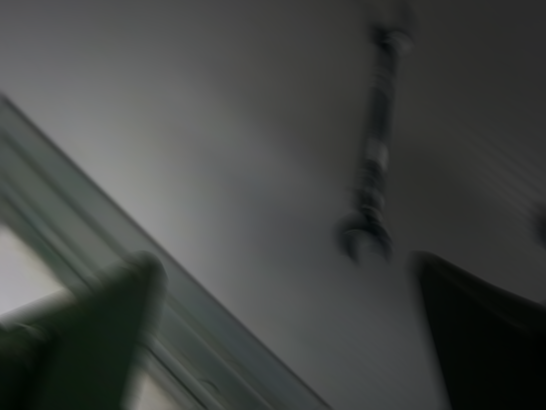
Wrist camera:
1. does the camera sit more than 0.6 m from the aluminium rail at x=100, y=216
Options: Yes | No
No
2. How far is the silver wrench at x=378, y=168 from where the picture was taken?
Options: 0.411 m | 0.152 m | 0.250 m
0.250 m
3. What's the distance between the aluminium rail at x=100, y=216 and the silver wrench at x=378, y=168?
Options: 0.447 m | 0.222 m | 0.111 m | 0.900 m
0.222 m
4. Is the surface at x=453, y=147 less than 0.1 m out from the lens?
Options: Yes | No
No
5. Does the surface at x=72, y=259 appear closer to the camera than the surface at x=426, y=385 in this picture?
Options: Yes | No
No
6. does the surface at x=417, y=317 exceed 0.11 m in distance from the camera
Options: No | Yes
Yes
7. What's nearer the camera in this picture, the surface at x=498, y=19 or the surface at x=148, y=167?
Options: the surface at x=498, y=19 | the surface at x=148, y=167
the surface at x=498, y=19
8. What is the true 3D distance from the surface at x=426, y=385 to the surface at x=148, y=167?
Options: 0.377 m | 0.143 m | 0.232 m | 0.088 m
0.232 m
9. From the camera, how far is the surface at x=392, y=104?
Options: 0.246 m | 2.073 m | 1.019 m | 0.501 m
0.246 m
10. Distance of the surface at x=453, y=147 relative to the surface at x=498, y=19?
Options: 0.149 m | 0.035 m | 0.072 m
0.072 m
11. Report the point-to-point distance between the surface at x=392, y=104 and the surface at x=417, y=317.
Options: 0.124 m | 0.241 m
0.124 m
